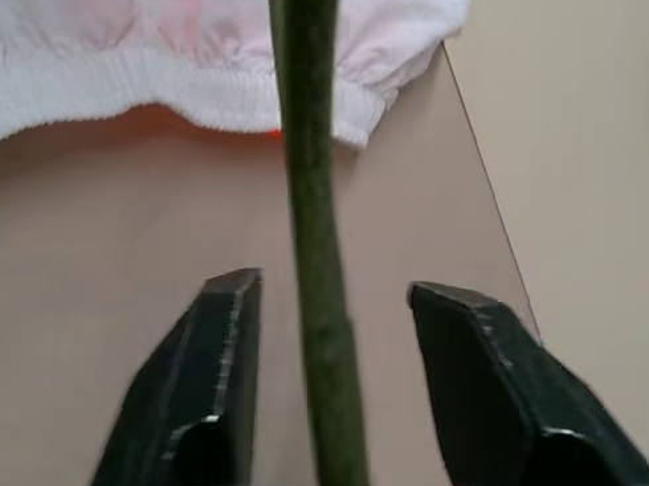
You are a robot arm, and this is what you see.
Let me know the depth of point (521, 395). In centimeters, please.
Depth: 6.3 cm.
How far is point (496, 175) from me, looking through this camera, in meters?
Estimated at 0.332 m.
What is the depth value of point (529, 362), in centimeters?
6.7 cm or so.
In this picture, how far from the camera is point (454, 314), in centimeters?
About 7.9 cm.
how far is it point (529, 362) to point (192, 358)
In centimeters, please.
I'd say 4.2 cm.
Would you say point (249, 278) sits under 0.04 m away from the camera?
no
